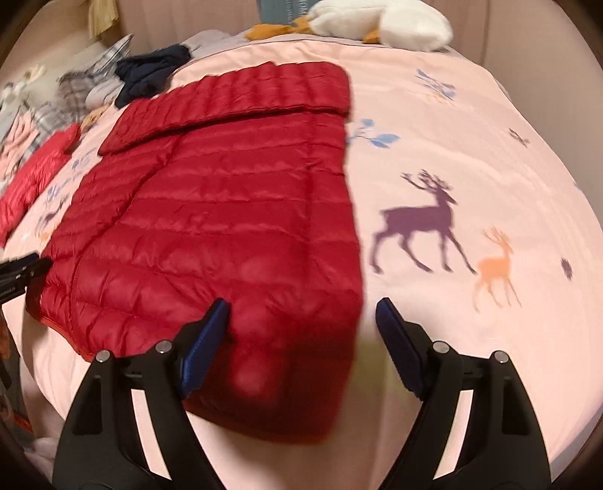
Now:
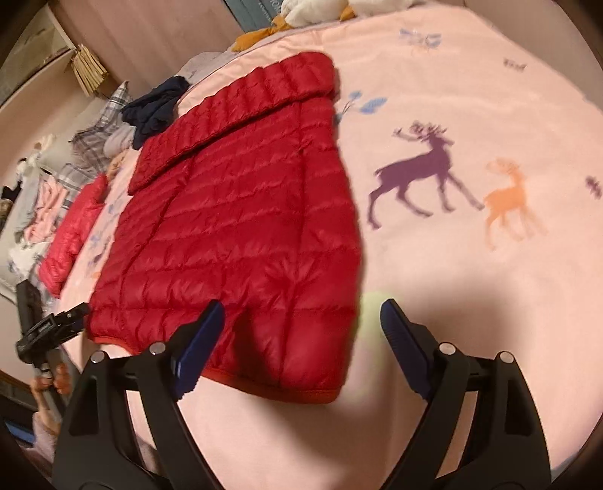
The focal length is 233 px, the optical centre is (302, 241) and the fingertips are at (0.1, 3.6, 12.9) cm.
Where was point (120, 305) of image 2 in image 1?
[70, 291]
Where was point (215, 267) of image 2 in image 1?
[198, 282]
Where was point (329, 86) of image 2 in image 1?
[346, 106]
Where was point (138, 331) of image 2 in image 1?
[90, 331]
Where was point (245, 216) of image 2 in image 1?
[239, 226]
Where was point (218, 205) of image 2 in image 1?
[205, 202]
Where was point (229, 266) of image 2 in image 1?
[217, 285]
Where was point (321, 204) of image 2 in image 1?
[329, 236]
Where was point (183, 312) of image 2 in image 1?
[153, 325]
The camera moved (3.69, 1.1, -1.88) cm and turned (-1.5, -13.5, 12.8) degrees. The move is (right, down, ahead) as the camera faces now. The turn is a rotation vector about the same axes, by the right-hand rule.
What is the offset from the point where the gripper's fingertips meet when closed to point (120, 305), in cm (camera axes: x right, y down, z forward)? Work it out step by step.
In image 1: (70, 291)
Lens distortion: too large to triangulate
Depth ≈ 16.6 cm
Right of the camera ≈ -17.4 cm
Down from the camera ≈ 6.1 cm
Offset = (right, down, depth) − fingertips = (-17.4, 6.1, 16.6) − (0.1, 3.6, 12.9) = (-17.5, 2.5, 3.7) cm
Between the fingers? no
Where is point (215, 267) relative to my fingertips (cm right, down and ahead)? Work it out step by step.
In image 1: (198, 282)
Lens distortion: small
Corrected for the turn = (198, 282) rotated by (1.5, 13.5, -12.8) degrees = (268, 288)
Parallax in x = 268 − 215 = 53 px
Pixels from centre = 268 − 302 = -34 px
Depth = (focal length × move right − pixels from centre × move ahead) / parallax = (233 × 3.69 − (-34) × (-1.88)) / 53 = (859.77 − 63.92) / 53 = 795.85 / 53 = 15.0 cm
Right of the camera ≈ -5.9 cm
Down from the camera ≈ 1.8 cm
Offset = (right, down, depth) − fingertips = (-5.9, 1.8, 15.0) − (0.1, 3.6, 12.9) = (-6.0, -1.8, 2.1) cm
Between the fingers? no
